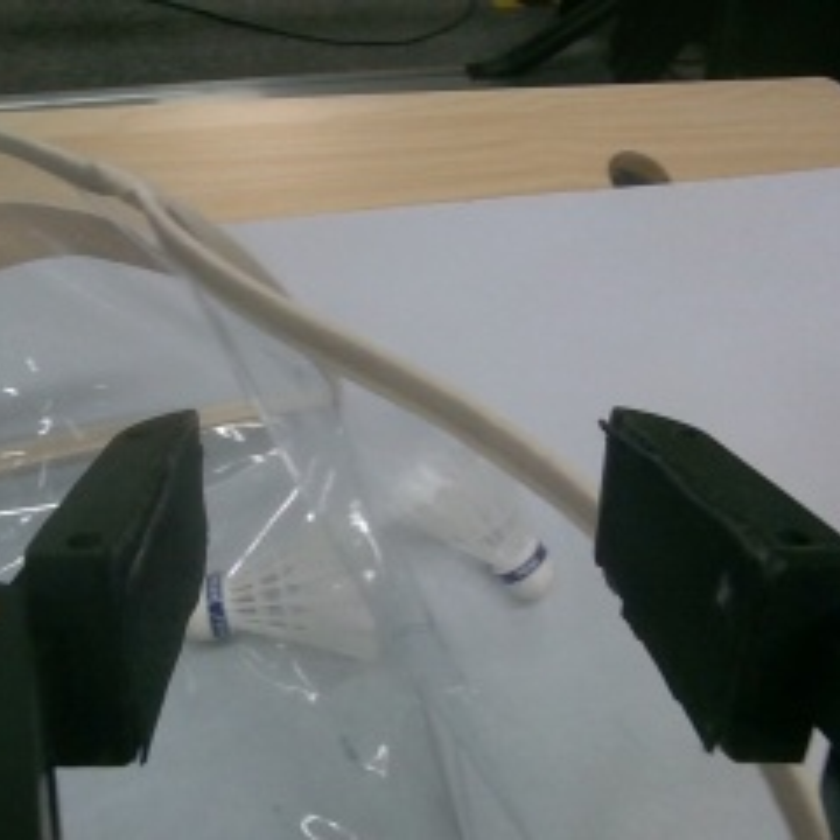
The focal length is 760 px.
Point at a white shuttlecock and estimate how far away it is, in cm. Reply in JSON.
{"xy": [288, 600], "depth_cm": 33.2}
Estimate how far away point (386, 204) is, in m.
0.457
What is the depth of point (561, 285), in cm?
43.6
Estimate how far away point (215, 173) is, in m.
0.435
